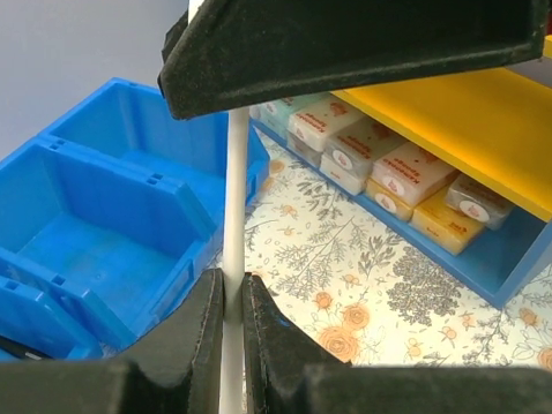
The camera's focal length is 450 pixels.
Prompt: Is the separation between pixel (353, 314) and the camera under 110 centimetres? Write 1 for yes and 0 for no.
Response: 1

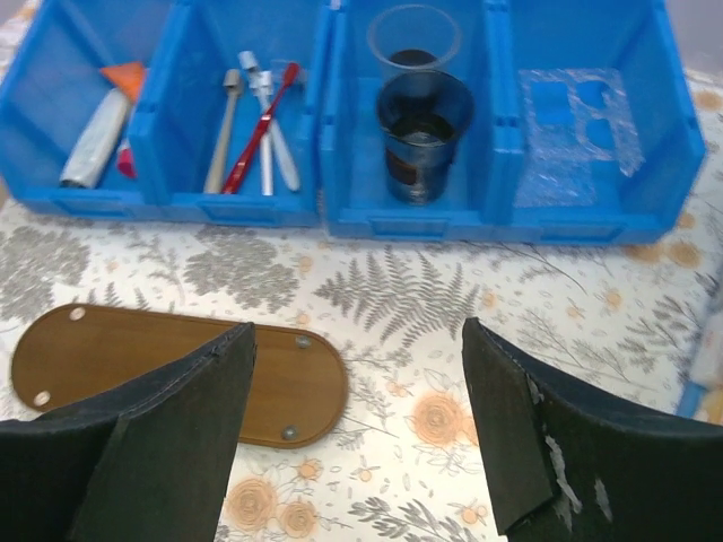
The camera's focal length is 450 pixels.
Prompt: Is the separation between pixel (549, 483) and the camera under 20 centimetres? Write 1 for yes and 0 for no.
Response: 1

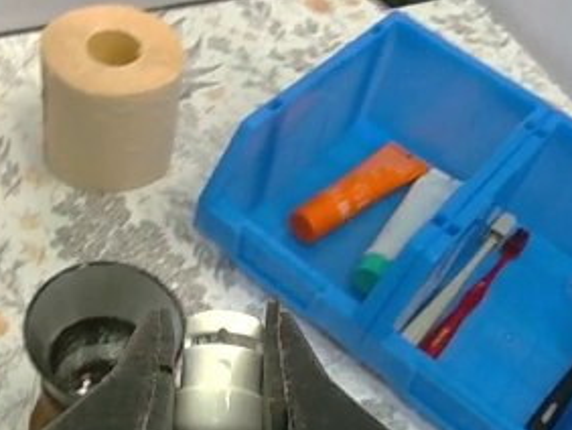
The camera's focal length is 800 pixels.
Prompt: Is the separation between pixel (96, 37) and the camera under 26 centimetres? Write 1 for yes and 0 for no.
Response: 0

